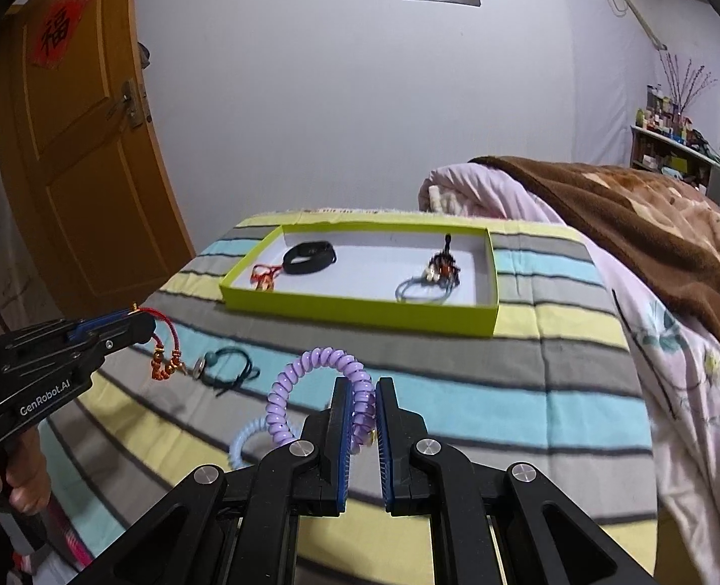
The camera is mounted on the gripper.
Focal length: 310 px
Does the gap between the lens and point x=171, y=298 exceed 20 centimetres? Write 1 for yes and 0 for no.
Answer: 1
Report the point-to-point distance between point x=179, y=319 and point x=571, y=152. (Unit: centimetres) Round it.
Answer: 198 centimetres
Can you see whether point x=535, y=408 or point x=561, y=235 is farther from the camera?
Answer: Point x=561, y=235
